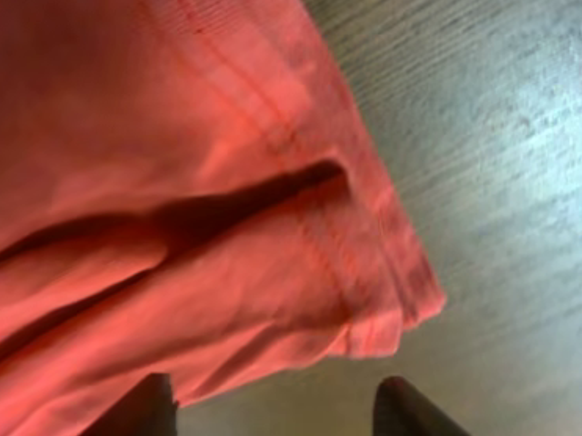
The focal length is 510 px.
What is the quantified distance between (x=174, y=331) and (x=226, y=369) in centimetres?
2.4

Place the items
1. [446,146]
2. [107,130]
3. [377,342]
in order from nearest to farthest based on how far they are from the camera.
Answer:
[107,130] → [446,146] → [377,342]

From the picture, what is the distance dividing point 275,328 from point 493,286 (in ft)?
0.247

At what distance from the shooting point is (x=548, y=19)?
0.415ft

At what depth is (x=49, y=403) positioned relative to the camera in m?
0.164

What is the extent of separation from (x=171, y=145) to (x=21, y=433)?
0.120 meters

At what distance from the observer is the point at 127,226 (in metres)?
0.136

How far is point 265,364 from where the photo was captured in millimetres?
166

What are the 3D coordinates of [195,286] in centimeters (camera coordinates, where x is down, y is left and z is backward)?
(2.0, 2.8, -14.6)

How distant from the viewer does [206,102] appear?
0.390 feet

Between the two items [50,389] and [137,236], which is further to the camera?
[50,389]

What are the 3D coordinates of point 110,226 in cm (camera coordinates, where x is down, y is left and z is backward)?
(0.2, 4.8, -13.5)

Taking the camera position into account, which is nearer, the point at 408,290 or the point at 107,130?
the point at 107,130

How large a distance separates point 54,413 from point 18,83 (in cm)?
11.1

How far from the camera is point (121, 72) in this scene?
0.367ft

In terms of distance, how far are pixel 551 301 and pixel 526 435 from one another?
3.08 inches

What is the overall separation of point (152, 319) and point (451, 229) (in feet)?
0.311

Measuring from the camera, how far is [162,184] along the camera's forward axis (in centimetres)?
13.0

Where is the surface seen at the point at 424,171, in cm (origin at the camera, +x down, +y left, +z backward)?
(-1.3, -3.8, -14.7)

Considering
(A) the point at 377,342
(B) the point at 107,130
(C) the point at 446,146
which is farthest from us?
(A) the point at 377,342

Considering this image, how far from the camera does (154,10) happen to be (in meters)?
0.106

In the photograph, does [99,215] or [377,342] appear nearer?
[99,215]

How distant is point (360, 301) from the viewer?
6.02 inches
